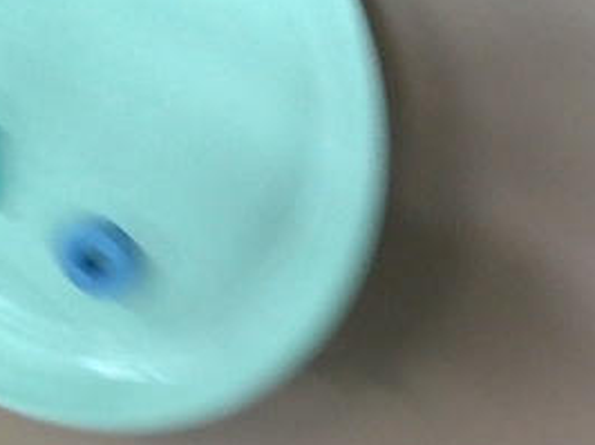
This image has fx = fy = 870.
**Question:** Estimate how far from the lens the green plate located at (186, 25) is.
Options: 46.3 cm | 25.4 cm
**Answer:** 25.4 cm

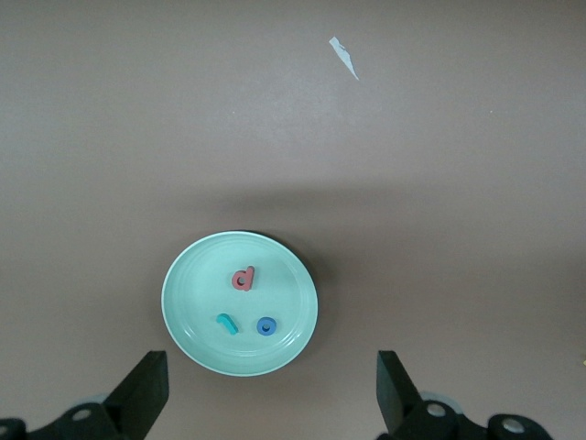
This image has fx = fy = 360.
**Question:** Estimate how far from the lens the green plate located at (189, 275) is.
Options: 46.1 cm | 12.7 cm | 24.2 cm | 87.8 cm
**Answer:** 46.1 cm

